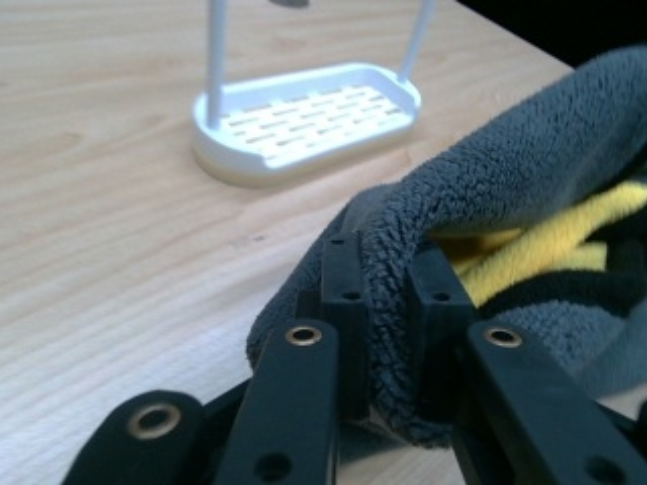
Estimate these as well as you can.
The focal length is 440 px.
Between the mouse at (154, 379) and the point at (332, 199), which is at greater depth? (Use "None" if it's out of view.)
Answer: None
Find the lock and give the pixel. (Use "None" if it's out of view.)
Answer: None
